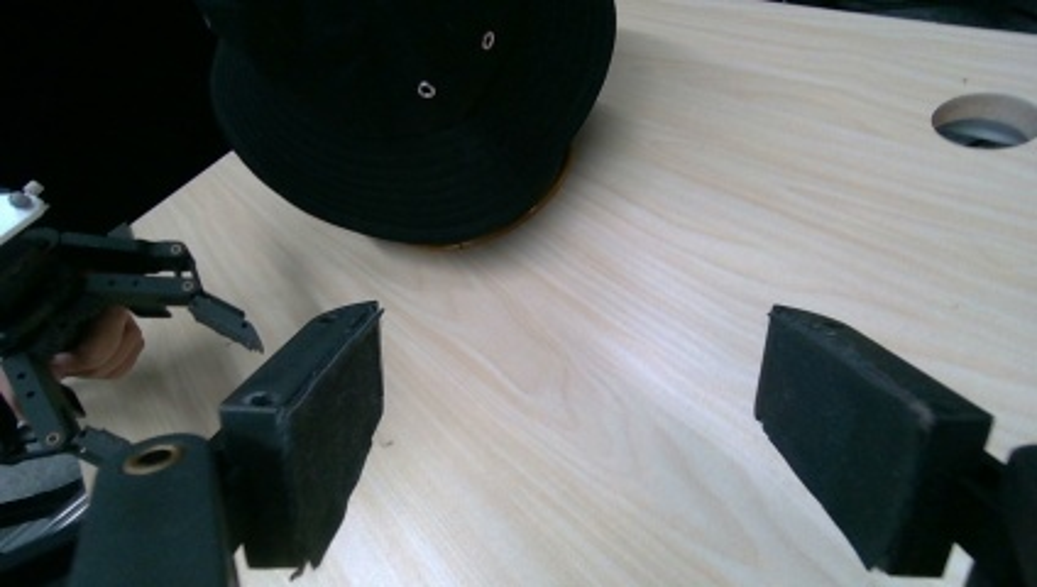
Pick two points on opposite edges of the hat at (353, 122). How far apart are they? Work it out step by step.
Real size ≈ 23.1 cm
Endpoints: (221, 122), (580, 122)
Apparent size = 580 - 221 = 359 px
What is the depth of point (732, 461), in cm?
23.3
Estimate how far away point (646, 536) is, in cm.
22.6
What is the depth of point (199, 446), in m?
0.062
